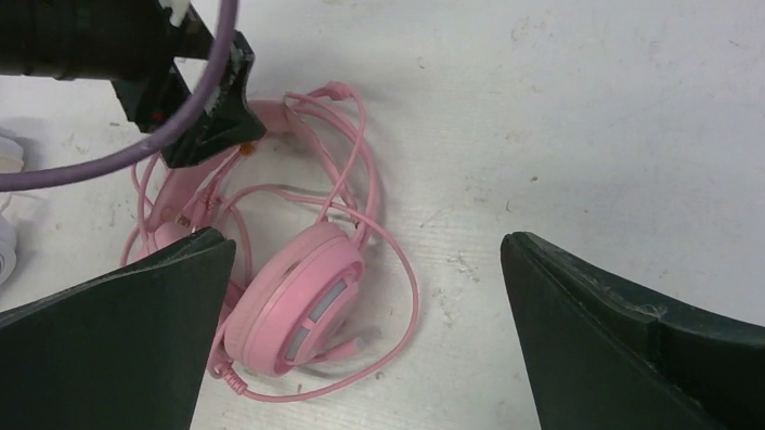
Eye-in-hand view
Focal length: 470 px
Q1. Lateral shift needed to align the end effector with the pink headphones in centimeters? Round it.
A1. 5 to the left

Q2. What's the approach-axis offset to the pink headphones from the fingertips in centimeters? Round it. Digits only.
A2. 3

